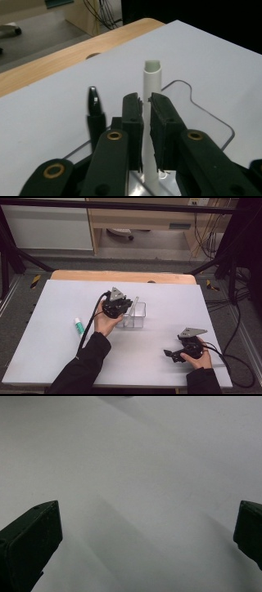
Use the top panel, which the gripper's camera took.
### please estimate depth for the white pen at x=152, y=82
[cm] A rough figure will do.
10 cm

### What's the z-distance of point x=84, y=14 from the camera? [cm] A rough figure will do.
153 cm

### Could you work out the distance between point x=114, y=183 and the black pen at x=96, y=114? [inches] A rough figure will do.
2 in

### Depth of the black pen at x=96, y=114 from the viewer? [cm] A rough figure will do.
10 cm

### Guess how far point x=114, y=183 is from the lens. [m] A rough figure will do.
0.05 m

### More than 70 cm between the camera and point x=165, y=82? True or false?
false

